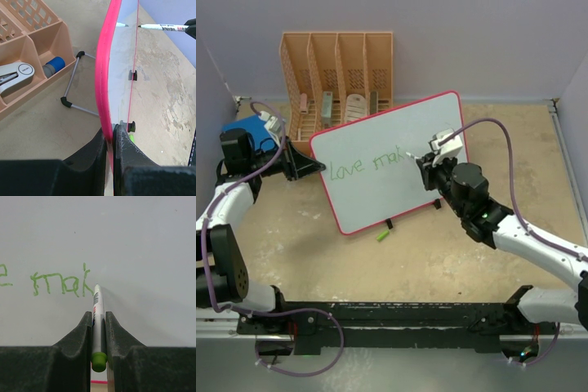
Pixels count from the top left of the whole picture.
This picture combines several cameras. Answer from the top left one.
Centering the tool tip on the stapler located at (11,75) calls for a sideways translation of 16 centimetres to the left.
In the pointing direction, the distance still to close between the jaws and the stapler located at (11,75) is 12 centimetres.
